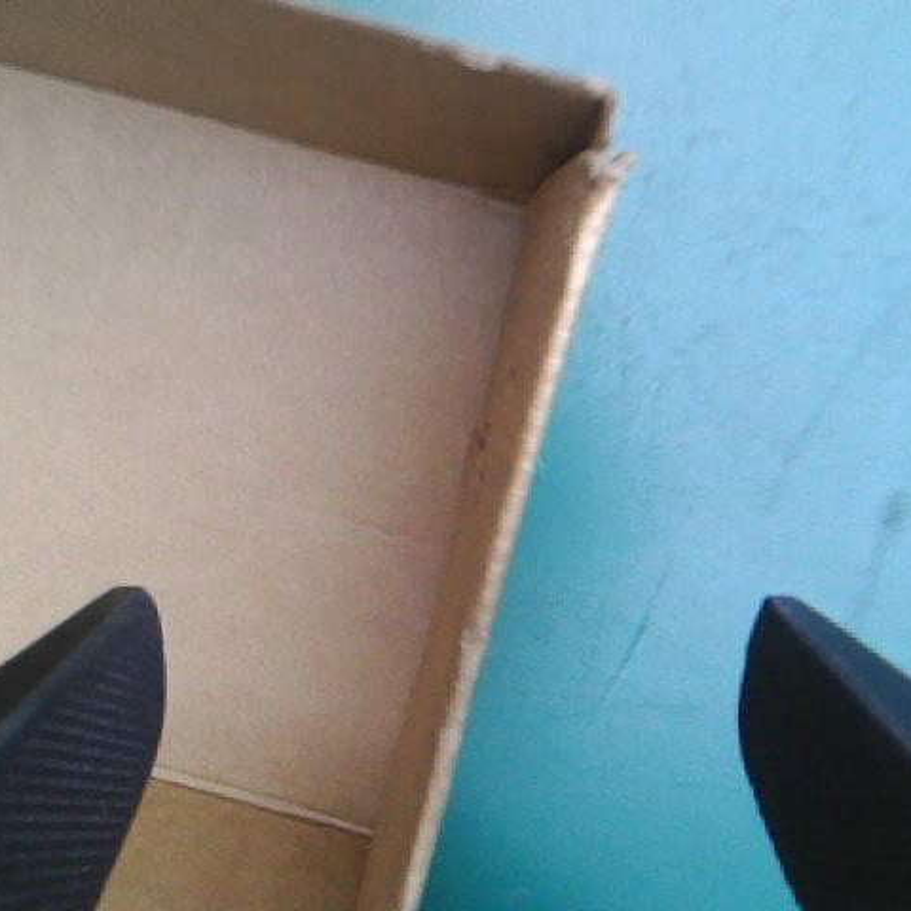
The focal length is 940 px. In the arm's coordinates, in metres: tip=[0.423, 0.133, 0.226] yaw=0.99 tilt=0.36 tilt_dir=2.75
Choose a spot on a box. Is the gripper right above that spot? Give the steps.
Box: at (211, 279)
Going straight down, the gripper lands at: (477, 541)
Error right in the picture ≈ -0.074 m
Error up in the picture ≈ 0.065 m
Picture right, in the arm's axes = (cos(yaw), sin(yaw)) = (cos(0.99), sin(0.99)) = (0.549, 0.836)
Picture up, in the arm's axes = (-sin(yaw), cos(yaw)) = (-0.836, 0.549)
Move = error right · picture right + error up · picture up = -0.074 · (0.549, 0.836) + 0.065 · (-0.836, 0.549) = (-0.095, -0.026) m
Target = tip + move = (0.423, 0.133) + (-0.095, -0.026) = (0.328, 0.107) m
Length of the move = √((-0.095)² + (-0.026)²) = 0.098 m
Lined up (within 0.02 m)? 0.098 ≥ 0.02, so no
